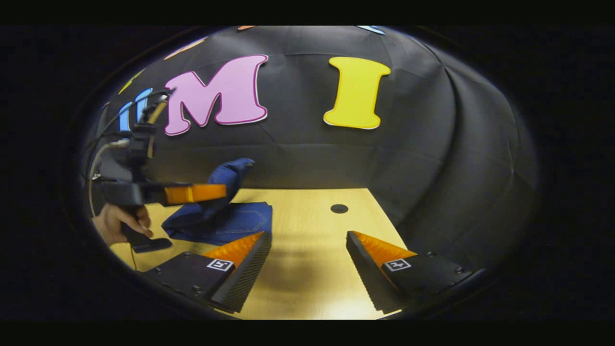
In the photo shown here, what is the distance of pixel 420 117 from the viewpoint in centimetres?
35.1

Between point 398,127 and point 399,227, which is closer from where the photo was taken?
point 398,127

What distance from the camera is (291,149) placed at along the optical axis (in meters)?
0.440

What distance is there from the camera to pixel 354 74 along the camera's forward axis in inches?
11.70

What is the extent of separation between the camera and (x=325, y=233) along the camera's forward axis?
1.236ft

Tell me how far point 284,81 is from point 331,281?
527 millimetres

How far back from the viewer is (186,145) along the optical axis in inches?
15.67

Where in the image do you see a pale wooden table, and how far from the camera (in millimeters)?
[307,268], 274 millimeters

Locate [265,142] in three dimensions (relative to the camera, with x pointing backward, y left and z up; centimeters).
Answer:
(-42.2, 12.3, 11.3)

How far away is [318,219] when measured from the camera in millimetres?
431

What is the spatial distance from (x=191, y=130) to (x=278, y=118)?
29.6cm

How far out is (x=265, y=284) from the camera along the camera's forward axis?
23.3 centimetres

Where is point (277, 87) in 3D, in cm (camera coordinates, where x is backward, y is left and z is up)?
(-32.3, 7.8, 25.8)

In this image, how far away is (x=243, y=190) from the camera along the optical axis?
57.6 centimetres

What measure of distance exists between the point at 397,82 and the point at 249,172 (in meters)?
0.574

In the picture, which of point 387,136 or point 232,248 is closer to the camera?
point 232,248

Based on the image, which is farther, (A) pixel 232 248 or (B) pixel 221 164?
(B) pixel 221 164

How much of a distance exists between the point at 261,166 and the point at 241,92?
27.1 cm
